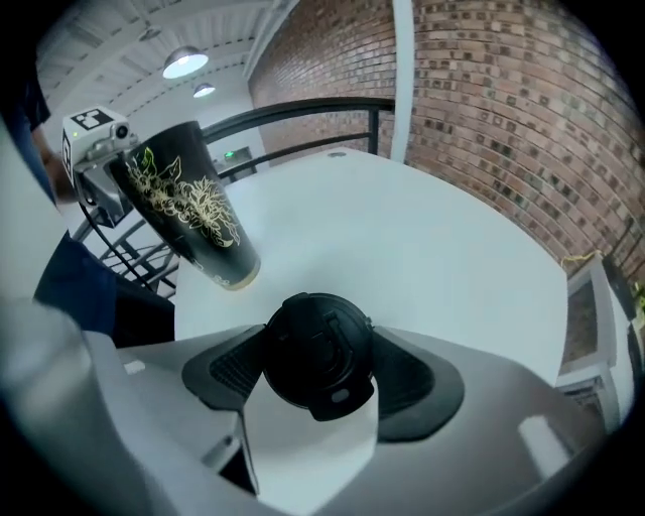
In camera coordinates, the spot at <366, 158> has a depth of 0.42 meters.
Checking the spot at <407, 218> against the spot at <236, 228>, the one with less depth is the spot at <236, 228>.
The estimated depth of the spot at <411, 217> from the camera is 0.22 meters.
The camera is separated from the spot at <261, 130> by 3.00 meters.
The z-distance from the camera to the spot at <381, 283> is 0.16 meters.
